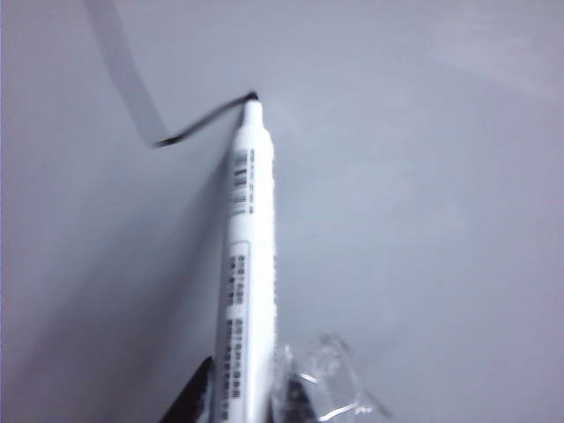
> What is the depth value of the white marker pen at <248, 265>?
10.2 cm
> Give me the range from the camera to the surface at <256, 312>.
9.7 cm
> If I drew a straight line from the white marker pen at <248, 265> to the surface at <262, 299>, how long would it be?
0.9 cm
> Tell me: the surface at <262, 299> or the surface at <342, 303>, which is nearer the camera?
the surface at <262, 299>
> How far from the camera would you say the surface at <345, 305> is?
17.3 cm
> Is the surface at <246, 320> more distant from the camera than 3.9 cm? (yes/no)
yes
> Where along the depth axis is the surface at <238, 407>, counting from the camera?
8.3 cm
